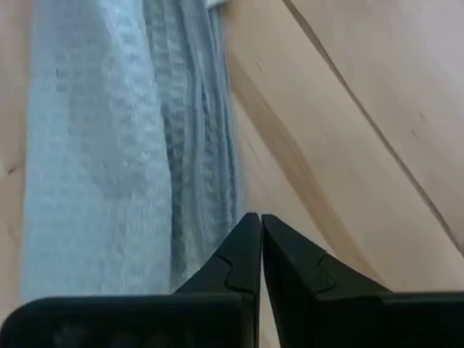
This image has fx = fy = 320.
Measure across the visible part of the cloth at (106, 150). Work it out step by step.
Real span ~ 9.5 cm
Endpoints: (28, 150), (235, 150)
Span in pixels = 235 - 28 = 207 px
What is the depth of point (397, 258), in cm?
13.0
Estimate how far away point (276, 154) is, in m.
0.14
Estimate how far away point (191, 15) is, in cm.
14.9
